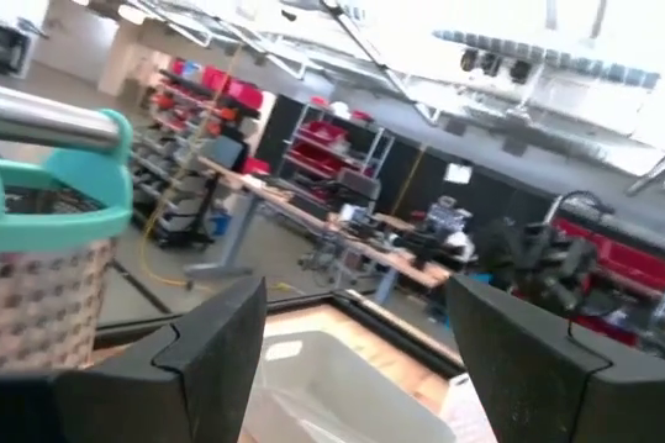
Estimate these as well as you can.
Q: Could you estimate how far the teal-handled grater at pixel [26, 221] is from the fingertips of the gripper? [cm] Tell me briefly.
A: I estimate 17.2cm.
